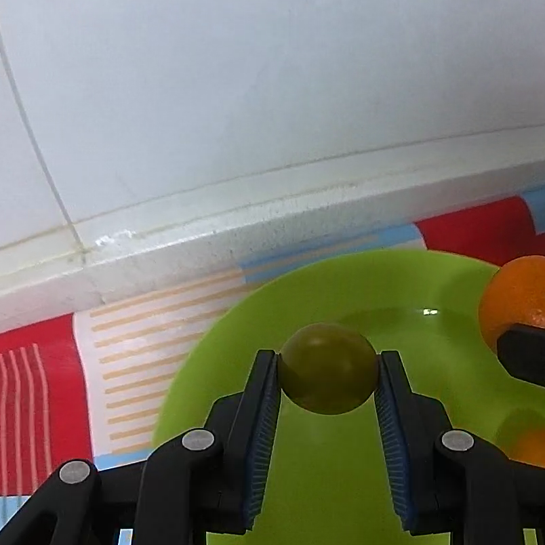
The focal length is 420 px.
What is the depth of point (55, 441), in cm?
15.9
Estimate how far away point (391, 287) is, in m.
0.212
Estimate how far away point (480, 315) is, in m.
0.136
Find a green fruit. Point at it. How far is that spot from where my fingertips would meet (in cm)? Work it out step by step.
Where the fingertips would meet: at (325, 365), depth ≈ 13.1 cm
Green fruit: at (329, 373), depth ≈ 10.3 cm
Ahead = object depth - fingertip depth = 10.3 - 13.1 = -2.8 cm
Right of the fingertips ≈ 0.1 cm
Down from the fingertips ≈ -0.5 cm
Distance = √(ahead² + right² + down²) = √((-2.8)² + 0.1² + (-0.5)²) = 2.8 cm
